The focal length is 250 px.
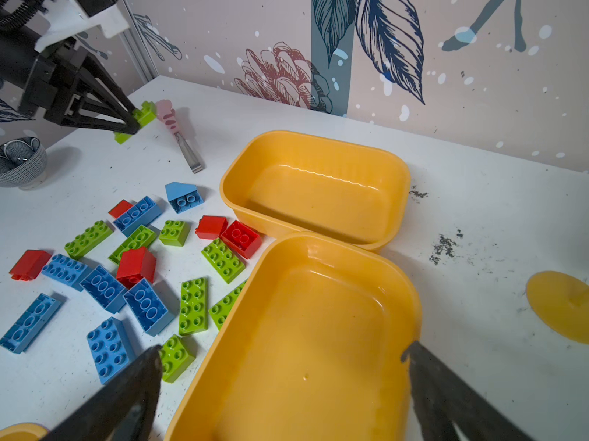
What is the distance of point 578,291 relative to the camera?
291mm

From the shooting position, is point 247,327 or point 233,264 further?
point 233,264

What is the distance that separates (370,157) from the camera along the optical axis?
0.368 m

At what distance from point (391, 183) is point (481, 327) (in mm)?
193

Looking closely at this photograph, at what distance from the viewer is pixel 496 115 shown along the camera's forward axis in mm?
412

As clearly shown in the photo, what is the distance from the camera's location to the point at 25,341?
0.983 feet

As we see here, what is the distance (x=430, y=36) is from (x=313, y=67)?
0.213 meters

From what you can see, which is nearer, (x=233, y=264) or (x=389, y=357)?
(x=389, y=357)

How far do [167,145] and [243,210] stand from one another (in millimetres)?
324

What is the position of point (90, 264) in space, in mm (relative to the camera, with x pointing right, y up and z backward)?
(-311, -63, -369)

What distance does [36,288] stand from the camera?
0.353 m

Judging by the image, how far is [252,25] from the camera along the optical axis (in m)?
0.512

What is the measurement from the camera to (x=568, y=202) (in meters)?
0.362

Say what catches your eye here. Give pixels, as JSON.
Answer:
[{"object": "patterned bowl", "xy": [10, 162]}]

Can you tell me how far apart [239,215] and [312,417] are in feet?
0.747

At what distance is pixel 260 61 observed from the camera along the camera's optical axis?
0.557 meters

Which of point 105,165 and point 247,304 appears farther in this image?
point 105,165

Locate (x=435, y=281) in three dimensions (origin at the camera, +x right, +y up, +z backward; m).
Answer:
(0.173, -0.070, -0.314)
